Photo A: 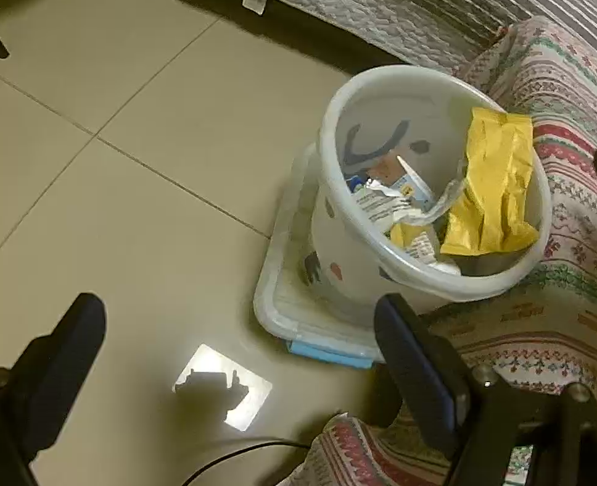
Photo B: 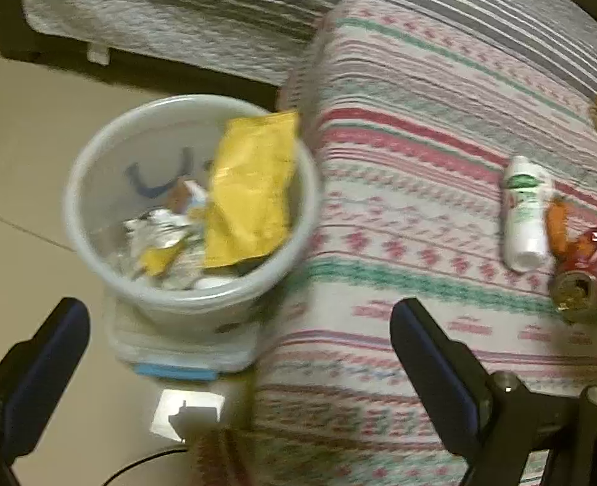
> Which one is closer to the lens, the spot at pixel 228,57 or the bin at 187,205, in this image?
the bin at 187,205
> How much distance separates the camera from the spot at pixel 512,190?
288 mm
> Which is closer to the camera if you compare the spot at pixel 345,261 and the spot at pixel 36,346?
the spot at pixel 36,346
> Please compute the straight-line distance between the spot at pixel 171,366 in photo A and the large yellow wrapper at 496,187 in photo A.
399 mm
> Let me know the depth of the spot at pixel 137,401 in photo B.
447 mm
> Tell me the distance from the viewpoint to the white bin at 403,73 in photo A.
271 mm
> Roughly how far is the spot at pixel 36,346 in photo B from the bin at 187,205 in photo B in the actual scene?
279 mm
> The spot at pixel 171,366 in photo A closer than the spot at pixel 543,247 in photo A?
no
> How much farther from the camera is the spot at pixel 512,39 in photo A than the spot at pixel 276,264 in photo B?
153 mm
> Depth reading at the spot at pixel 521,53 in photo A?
363 mm
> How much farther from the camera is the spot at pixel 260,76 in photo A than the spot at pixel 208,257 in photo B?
361 mm
